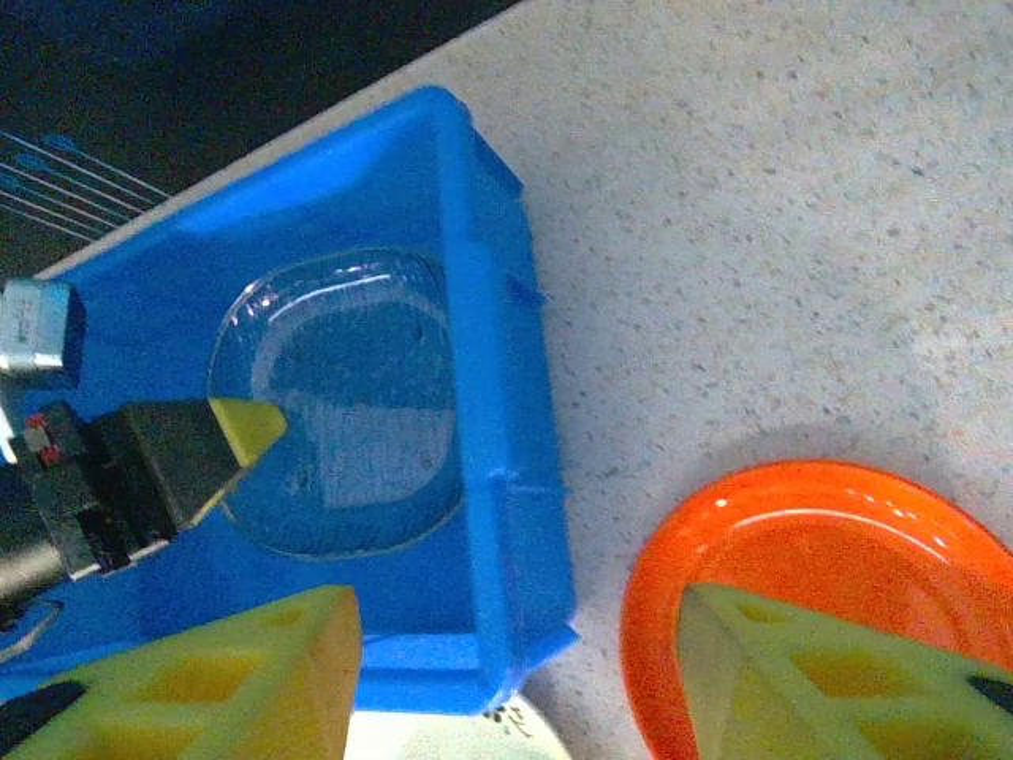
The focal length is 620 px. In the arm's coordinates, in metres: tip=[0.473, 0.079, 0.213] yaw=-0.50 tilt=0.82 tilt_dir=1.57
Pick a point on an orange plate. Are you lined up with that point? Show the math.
Orange plate: at (792, 539)
Going straight down, the gripper lands at: (727, 562)
Offset right in the picture ~ 0.026 m
Offset up in the picture ~ 0.009 m
Picture right, in the arm's axes = (cos(yaw), sin(yaw)) = (cos(-0.50), sin(-0.50)) = (0.878, -0.479)
Picture up, in the arm's axes = (-sin(yaw), cos(yaw)) = (0.479, 0.878)
Move = offset right * picture right + offset up * picture up = 0.026 * (0.878, -0.479) + 0.009 * (0.479, 0.878) = (0.027, -0.005) m
Target = tip + move = (0.473, 0.079) + (0.027, -0.005) = (0.500, 0.074) m
Distance to move = sqrt(0.027**2 + (-0.005)**2) = 0.027 m
Lined up (within 0.02 m)? 0.027 >= 0.02, so no
